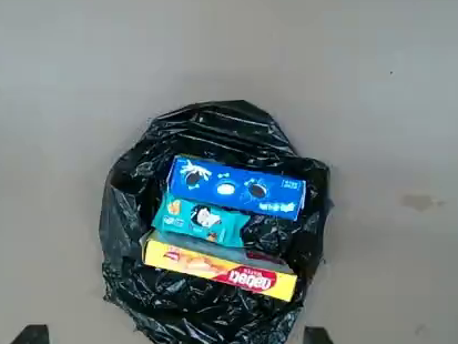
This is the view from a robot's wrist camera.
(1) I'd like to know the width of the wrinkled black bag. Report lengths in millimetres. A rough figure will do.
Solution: 324 mm.
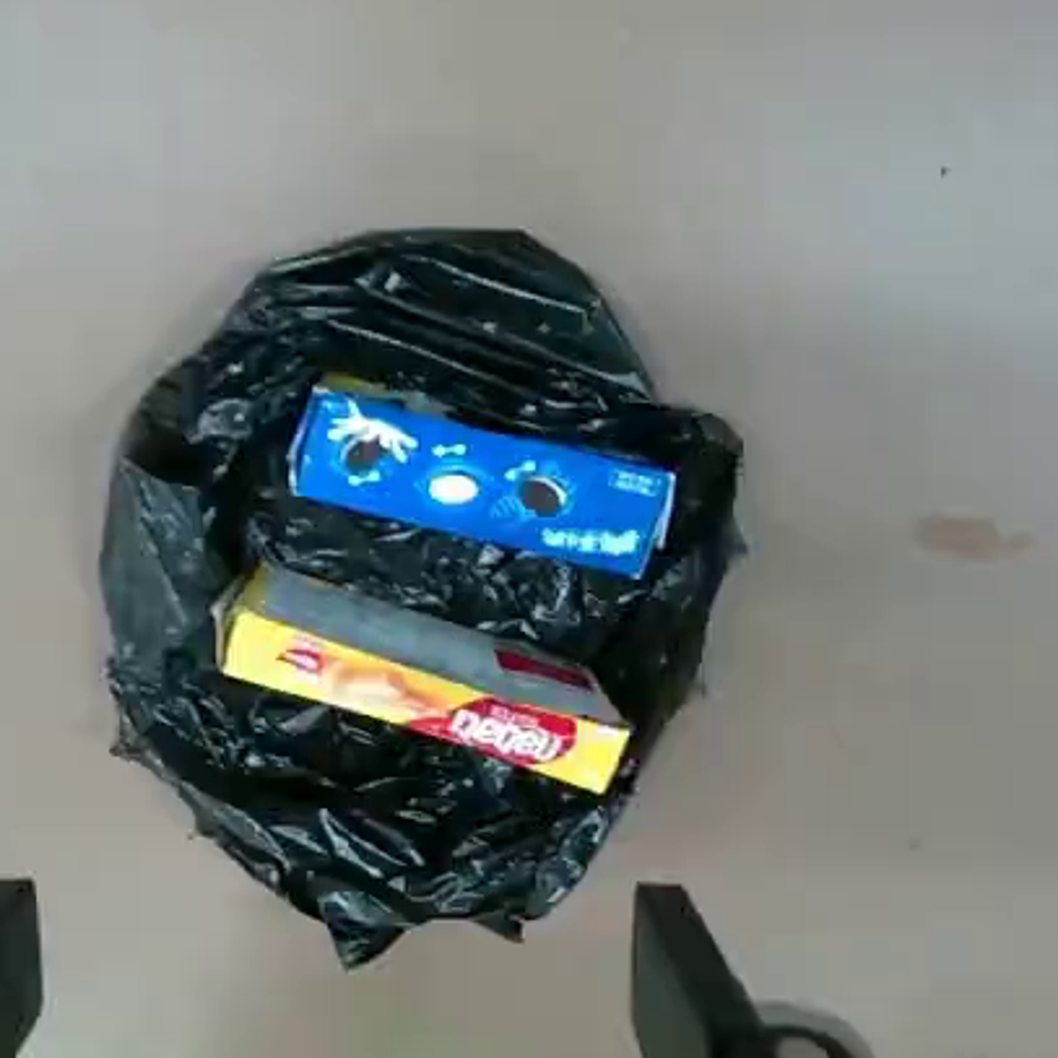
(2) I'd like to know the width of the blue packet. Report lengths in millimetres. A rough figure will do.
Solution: 52 mm.
